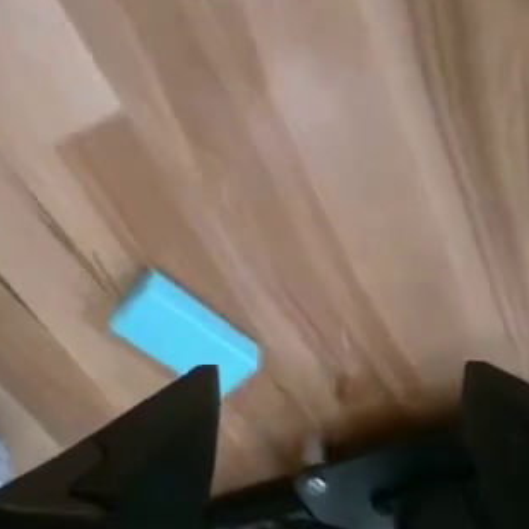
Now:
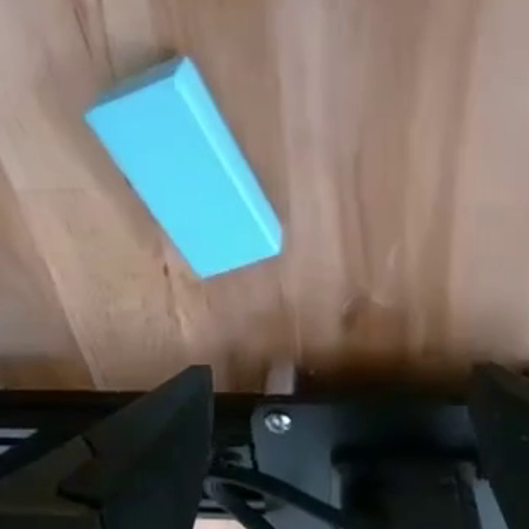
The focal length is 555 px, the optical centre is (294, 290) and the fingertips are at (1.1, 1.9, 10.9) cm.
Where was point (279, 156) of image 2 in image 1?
[236, 303]
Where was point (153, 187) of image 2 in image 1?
[167, 355]
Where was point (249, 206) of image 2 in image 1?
[225, 345]
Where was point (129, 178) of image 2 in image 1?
[152, 355]
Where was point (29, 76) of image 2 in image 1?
[78, 313]
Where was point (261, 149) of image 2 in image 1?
[223, 303]
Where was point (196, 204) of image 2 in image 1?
[193, 353]
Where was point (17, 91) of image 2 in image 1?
[75, 323]
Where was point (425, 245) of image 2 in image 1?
[361, 321]
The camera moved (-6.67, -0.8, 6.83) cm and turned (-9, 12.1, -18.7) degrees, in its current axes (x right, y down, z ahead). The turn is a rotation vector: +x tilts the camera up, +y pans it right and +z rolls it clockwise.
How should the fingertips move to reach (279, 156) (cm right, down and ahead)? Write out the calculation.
Match in image 1: (236, 303)
Lens distortion: small
With the camera's turn undone = (236, 303) rotated by (9, -12.1, 18.7) degrees = (127, 175)
Disparity in x = 127 - 279 = -152 px
Pixels from centre = 127 - 294 = -167 px
Depth = (focal length * move right - pixels from centre * move ahead) / disparity = (555 * (-6.67) - (-167) * 6.83) / (-152) = (-3701.85 - (-1140.61)) / (-152) = -2561.24 / (-152) = 16.9 cm
Right of the camera = (x - centre x) * depth / focal length = (279 - 294) * 16.9 / 555 = -0.5 cm
Down from the camera = (y - centre y) * depth / focal length = (156 - 290) * 16.9 / 555 = -4.1 cm
Offset = (right, down, depth) - fingertips = (-0.5, -4.1, 16.9) - (1.1, 1.9, 10.9) = (-1.6, -6.0, 6.0) cm
Would the fingertips close on that exact spot? no
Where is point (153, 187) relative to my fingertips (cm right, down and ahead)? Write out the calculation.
Match in image 1: (167, 355)
Lens distortion: small
With the camera's turn undone = (167, 355) rotated by (9, -12.1, 18.7) degrees = (36, 203)
Disparity in x = 36 - 153 = -117 px
Pixels from centre = 36 - 294 = -258 px
Depth = (focal length * move right - pixels from centre * move ahead) / disparity = (555 * (-6.67) - (-258) * 6.83) / (-117) = (-3701.85 - (-1762.14)) / (-117) = -1939.71 / (-117) = 16.6 cm
Right of the camera = (x - centre x) * depth / focal length = (153 - 294) * 16.6 / 555 = -4.2 cm
Down from the camera = (y - centre y) * depth / focal length = (187 - 290) * 16.6 / 555 = -3.1 cm
Offset = (right, down, depth) - fingertips = (-4.2, -3.1, 16.6) - (1.1, 1.9, 10.9) = (-5.3, -5.0, 5.7) cm
Would the fingertips close on that exact spot? no
